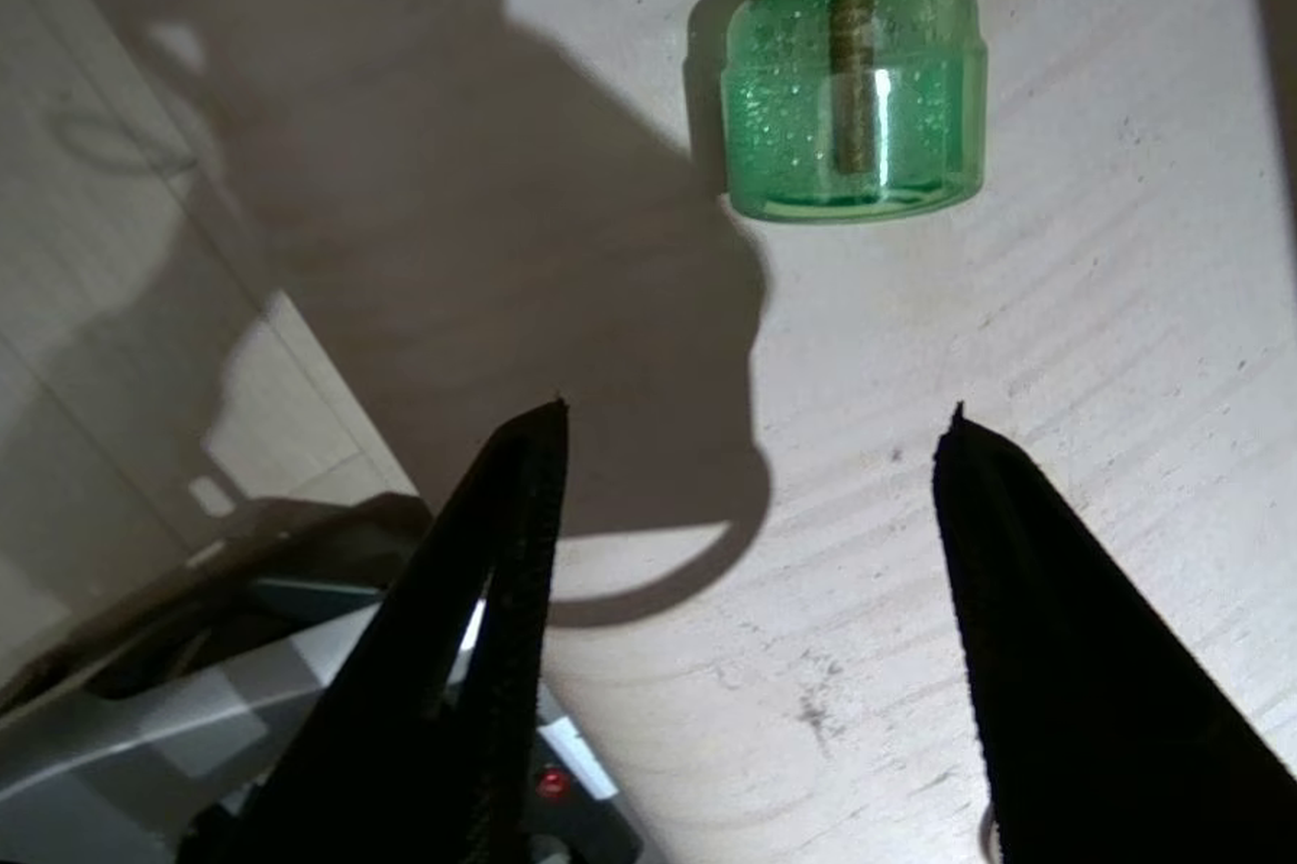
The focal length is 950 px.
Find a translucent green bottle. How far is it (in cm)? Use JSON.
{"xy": [851, 83], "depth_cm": 15.0}
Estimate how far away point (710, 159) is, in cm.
18.5
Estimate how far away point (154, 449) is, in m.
0.933
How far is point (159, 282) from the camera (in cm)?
87.9
